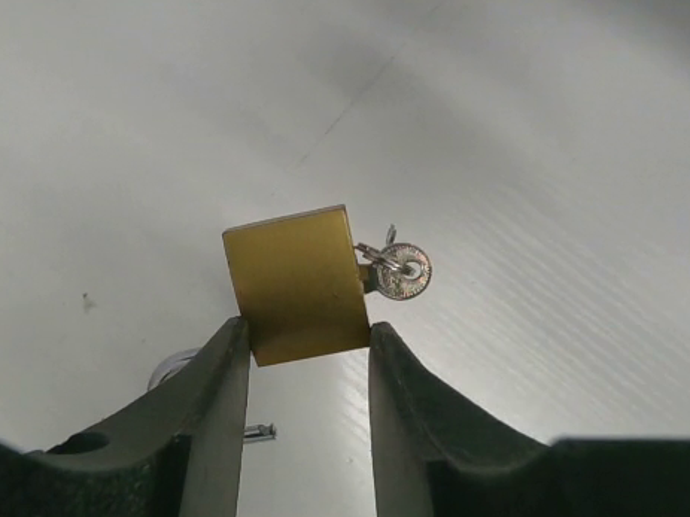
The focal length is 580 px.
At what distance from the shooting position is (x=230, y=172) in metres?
0.237

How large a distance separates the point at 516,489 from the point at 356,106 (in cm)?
22.0

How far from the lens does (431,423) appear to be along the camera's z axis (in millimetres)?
84

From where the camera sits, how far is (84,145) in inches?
9.30

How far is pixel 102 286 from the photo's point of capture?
0.222 meters

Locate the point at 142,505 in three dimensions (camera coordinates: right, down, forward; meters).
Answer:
(-0.020, 0.024, 0.056)

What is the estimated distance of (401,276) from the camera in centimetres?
14.3

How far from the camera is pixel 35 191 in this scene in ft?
0.755

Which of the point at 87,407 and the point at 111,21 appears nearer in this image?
the point at 87,407

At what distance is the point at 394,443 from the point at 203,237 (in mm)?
154

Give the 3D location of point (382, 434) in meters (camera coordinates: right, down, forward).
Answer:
(0.007, 0.034, 0.113)

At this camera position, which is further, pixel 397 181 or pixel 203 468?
pixel 397 181

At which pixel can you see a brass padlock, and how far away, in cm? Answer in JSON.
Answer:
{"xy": [292, 283], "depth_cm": 14.0}

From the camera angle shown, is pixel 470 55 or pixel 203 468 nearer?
pixel 203 468

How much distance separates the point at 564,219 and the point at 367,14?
0.408 feet

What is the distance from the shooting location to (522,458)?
2.64 inches

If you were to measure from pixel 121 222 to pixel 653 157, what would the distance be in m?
0.224

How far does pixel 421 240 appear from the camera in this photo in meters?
0.235
